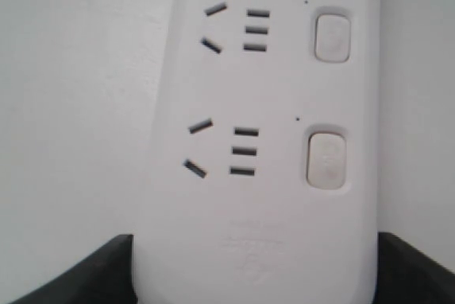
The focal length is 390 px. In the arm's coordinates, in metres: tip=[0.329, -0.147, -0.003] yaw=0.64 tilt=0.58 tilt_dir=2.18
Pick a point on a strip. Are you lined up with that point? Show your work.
Strip: at (260, 200)
Where the gripper would land: (256, 277)
Offset right in the image ≈ 0.000 m
Offset up in the image ≈ 0.022 m
Image right, in the arm's axes = (cos(yaw), sin(yaw)) = (cos(0.64), sin(0.64)) = (0.802, 0.597)
Image up, in the arm's axes = (-sin(yaw), cos(yaw)) = (-0.597, 0.802)
Move = offset right × image right + offset up × image up = 0.000 × (0.802, 0.597) + 0.022 × (-0.597, 0.802) = (-0.013, 0.018) m
Target = tip + move = (0.329, -0.147) + (-0.013, 0.018) = (0.316, -0.129) m
Length of the move = √((-0.013)² + 0.018²) = 0.022 m
Lined up (within 0.02 m)? 0.022 ≥ 0.02, so no
